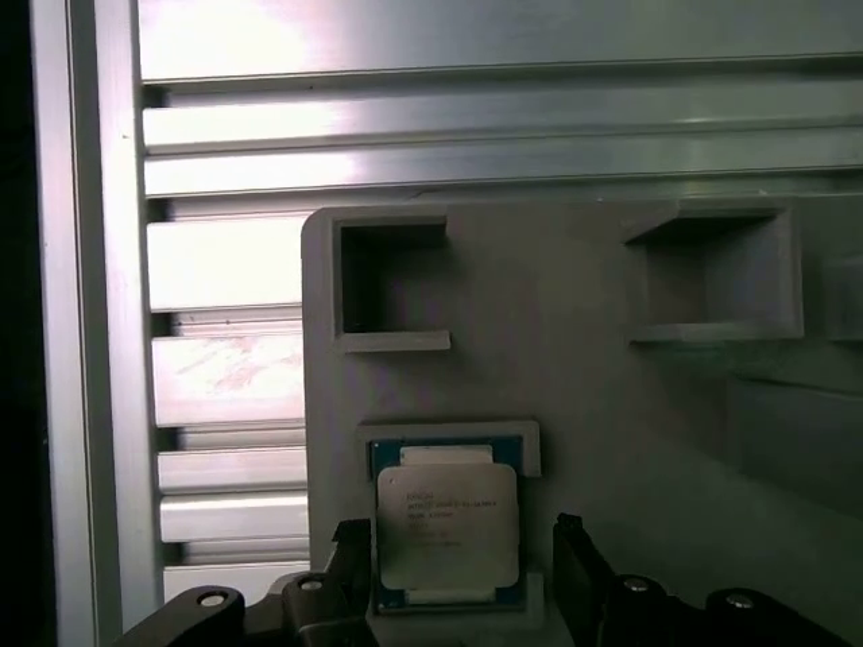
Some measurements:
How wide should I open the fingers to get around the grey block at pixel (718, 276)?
4.8 centimetres
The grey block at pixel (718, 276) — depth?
17.0 centimetres
